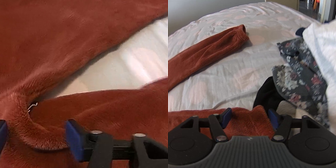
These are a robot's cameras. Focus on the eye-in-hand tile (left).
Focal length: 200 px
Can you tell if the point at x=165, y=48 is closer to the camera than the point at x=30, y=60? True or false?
false
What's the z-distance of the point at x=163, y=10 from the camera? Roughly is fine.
15 inches
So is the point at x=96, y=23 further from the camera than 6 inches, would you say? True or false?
true
